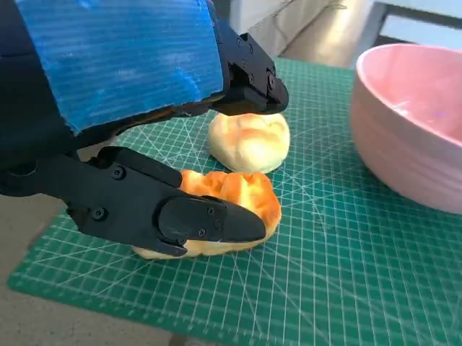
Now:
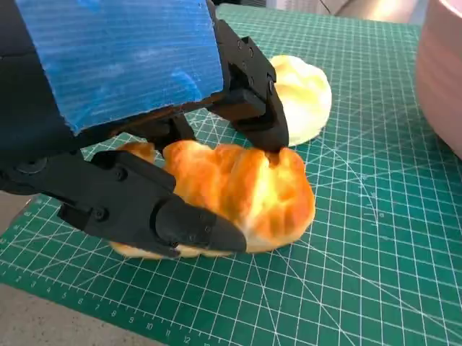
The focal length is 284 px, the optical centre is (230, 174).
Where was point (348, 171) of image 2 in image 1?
[303, 194]
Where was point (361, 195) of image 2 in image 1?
[313, 213]
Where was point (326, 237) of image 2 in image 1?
[289, 246]
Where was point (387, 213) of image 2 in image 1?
[331, 225]
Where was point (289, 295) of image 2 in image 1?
[263, 290]
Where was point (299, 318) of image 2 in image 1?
[271, 307]
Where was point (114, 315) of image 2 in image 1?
[130, 314]
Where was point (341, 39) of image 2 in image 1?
[296, 81]
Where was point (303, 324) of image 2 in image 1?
[274, 311]
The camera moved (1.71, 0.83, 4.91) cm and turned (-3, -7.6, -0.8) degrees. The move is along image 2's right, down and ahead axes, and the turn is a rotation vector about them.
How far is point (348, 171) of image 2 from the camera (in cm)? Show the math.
Match in image 1: (303, 194)
Lens distortion: small
Without the rotation = (303, 194) rotated by (3, 7.6, 0.8) degrees = (344, 181)
Disparity in y = 181 - 171 = 10 px
Pixels from centre = 181 - 174 = 7 px
Depth = (focal length * move down - pixels from centre * move ahead) / disparity = (284 * 0.83 - 7 * 4.91) / 10 = (235.72 - 34.37) / 10 = 201.35 / 10 = 20.1 cm
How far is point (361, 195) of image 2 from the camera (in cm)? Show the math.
Match in image 1: (313, 213)
Lens distortion: small
Without the rotation = (313, 213) rotated by (3, 7.6, 0.8) degrees = (355, 201)
Disparity in x = 355 - 361 = -6 px, too small to triangulate
Estimated depth ≈ 18.4 cm
